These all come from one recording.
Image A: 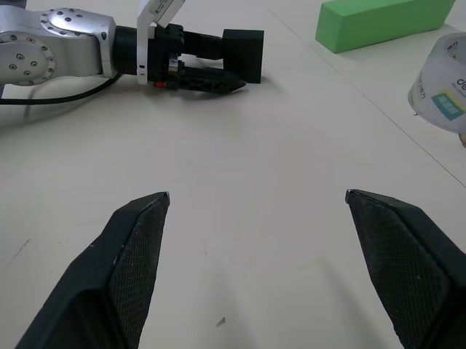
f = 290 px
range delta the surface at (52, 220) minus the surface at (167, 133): -5.8 cm
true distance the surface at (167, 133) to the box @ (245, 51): 12.2 cm
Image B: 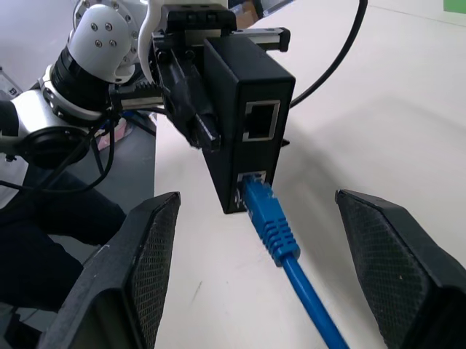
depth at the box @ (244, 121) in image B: 9.7 cm
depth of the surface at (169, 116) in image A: 29.7 cm
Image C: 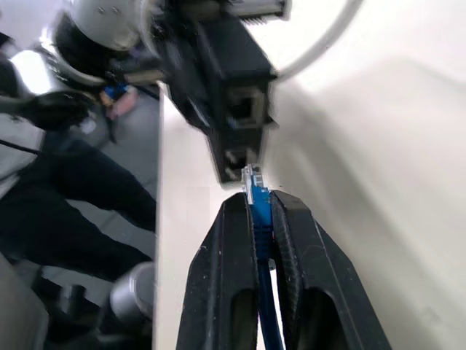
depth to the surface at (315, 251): 6.5 cm
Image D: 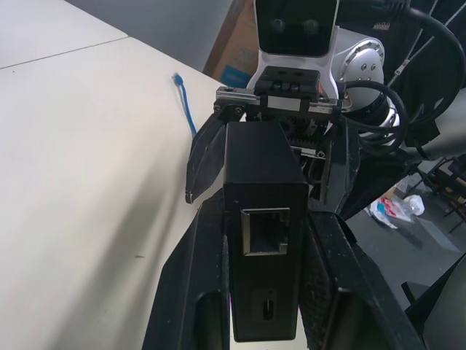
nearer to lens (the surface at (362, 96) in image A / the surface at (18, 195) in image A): the surface at (18, 195) in image A
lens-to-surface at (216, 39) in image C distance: 10.8 cm
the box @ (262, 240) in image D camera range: 7.6 cm
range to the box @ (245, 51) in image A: 30.7 cm
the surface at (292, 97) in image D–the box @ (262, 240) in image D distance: 10.3 cm
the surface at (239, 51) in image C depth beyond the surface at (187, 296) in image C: 4.3 cm
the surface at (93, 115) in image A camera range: 29.8 cm
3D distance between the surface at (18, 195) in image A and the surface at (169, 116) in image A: 15.1 cm
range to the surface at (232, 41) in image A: 30.0 cm
